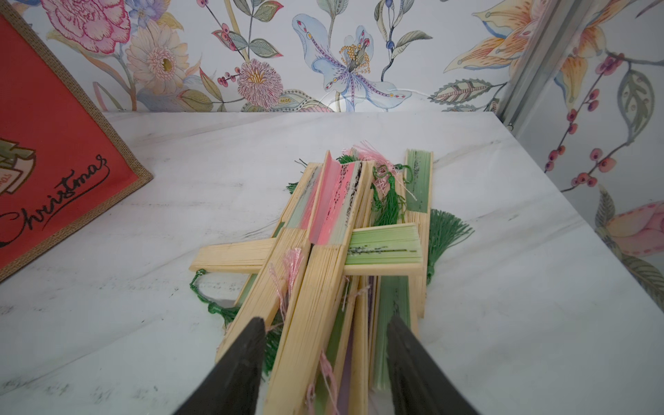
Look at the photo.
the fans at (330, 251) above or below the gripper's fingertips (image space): above
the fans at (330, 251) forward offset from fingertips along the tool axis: 8 centimeters
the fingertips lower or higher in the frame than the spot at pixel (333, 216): lower
